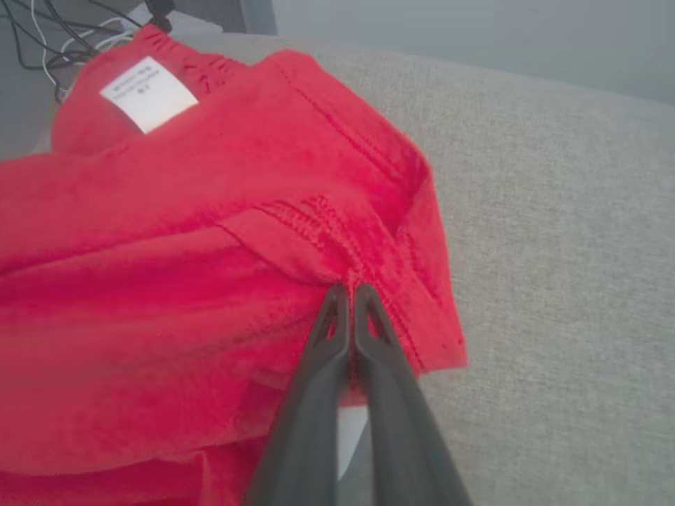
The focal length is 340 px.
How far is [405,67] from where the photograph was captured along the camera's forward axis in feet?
0.739

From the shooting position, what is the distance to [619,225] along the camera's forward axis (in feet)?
0.549

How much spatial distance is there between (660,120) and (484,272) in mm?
181

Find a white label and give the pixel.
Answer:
(148, 93)

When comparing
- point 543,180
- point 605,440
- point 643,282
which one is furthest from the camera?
point 543,180

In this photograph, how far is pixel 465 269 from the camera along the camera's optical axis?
154 millimetres

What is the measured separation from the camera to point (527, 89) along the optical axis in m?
0.218

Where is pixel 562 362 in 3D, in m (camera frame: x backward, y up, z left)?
(-0.136, -0.046, -0.094)

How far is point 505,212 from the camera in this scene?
0.558 ft

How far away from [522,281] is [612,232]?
62mm

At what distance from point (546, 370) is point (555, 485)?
0.138 ft

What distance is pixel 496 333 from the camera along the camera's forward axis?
141 millimetres

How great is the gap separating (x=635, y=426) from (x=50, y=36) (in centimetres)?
119.0

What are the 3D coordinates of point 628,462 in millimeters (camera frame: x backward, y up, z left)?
(-119, -82, -113)

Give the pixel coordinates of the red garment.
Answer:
(155,267)

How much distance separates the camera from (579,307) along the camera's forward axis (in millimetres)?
146

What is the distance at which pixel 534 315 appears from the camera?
145mm

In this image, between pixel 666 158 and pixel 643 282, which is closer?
pixel 643 282

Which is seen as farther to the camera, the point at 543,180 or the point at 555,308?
the point at 543,180
